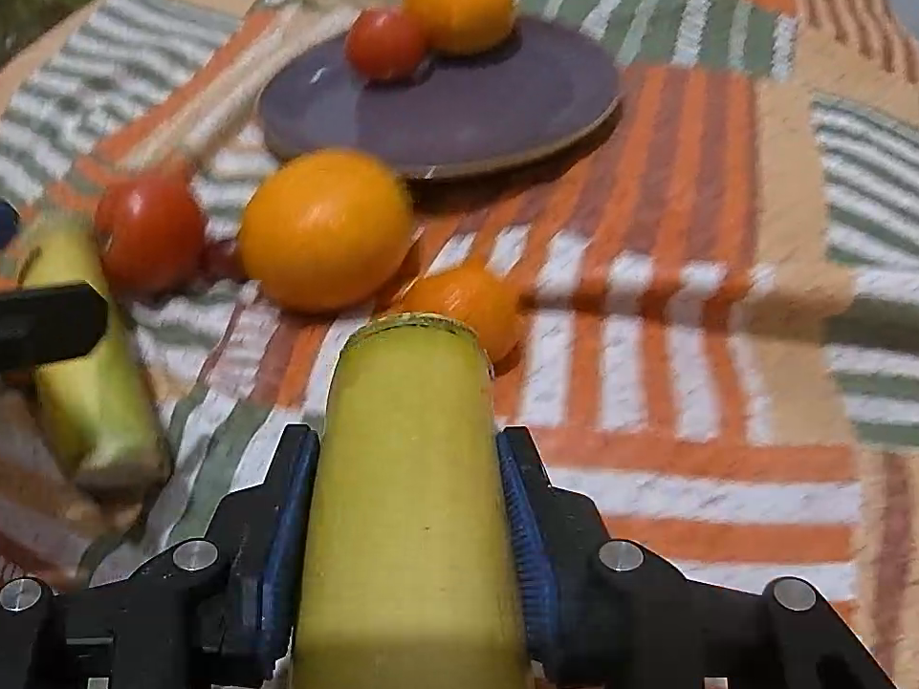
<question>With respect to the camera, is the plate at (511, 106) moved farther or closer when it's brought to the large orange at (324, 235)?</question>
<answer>closer</answer>
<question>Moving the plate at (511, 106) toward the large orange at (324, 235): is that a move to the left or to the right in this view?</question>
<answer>left</answer>
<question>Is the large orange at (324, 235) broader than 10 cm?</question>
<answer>no</answer>
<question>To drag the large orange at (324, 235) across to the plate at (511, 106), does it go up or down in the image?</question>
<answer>up</answer>
